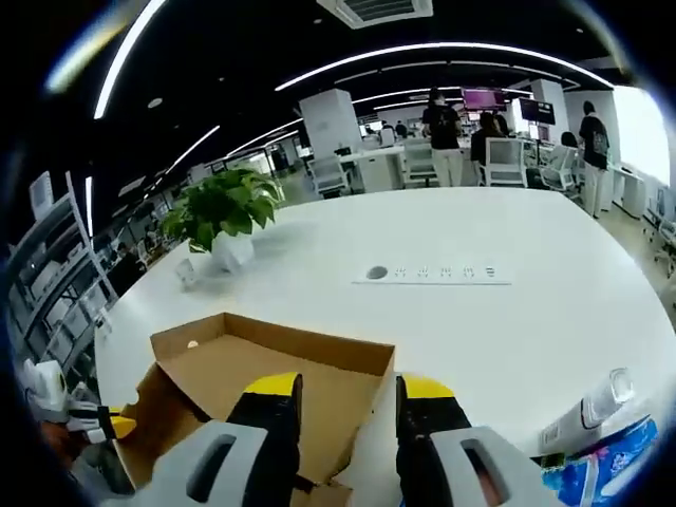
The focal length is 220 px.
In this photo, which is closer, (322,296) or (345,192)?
(322,296)

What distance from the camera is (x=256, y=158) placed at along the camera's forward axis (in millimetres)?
4897

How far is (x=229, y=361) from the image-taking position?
0.852 ft

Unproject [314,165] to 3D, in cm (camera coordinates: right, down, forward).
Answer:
(-49.3, -155.3, 297.0)

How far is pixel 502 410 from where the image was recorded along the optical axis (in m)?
0.16

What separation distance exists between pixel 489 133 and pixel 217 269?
8.622ft

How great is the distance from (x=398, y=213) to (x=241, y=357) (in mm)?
577

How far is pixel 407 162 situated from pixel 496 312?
2.96 m

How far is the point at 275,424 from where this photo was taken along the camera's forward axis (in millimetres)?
60

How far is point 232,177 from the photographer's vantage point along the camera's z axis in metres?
0.52

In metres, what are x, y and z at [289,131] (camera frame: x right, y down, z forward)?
(-1.489, -3.600, 4.774)

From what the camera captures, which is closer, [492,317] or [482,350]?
[482,350]

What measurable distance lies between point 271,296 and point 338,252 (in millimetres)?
188

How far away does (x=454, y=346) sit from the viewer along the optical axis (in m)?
0.25

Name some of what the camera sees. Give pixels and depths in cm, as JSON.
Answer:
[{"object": "box", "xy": [333, 398], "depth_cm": 20.7}]

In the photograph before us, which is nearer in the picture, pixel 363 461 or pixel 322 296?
pixel 363 461

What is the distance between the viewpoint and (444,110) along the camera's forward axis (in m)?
1.84

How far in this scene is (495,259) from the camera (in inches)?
14.35
